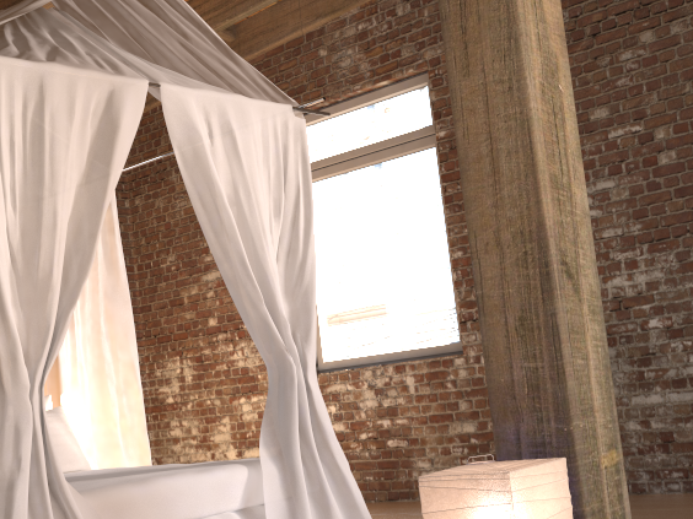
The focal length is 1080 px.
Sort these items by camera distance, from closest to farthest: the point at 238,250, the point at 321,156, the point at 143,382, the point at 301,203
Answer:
the point at 238,250 → the point at 301,203 → the point at 321,156 → the point at 143,382

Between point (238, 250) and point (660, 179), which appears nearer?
point (238, 250)

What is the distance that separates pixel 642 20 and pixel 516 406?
129 inches

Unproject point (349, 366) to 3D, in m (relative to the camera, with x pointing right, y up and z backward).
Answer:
(0.02, -0.72, -7.28)

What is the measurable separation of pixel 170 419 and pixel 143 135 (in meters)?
2.25

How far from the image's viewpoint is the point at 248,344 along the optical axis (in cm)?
781

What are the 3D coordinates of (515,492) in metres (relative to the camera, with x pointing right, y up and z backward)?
(0.46, -0.63, -2.90)

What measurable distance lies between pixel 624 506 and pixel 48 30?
3075 mm

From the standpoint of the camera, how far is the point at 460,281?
661 centimetres

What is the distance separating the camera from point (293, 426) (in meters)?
4.72

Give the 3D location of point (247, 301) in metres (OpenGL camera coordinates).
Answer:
(-0.43, -0.18, -4.69)

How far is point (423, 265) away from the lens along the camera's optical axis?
692 centimetres

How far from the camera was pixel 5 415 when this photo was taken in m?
3.68

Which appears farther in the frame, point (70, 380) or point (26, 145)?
point (70, 380)

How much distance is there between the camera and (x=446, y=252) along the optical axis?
22.3 ft

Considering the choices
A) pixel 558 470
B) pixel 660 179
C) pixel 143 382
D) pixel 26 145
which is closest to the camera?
pixel 558 470

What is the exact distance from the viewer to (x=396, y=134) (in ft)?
23.2

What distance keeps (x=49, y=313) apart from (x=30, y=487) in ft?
2.01

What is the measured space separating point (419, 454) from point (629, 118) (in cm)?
243

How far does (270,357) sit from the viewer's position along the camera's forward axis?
481cm

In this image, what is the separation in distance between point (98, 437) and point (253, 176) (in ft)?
7.06

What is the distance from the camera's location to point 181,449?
828 cm

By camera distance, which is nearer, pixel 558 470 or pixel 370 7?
pixel 558 470
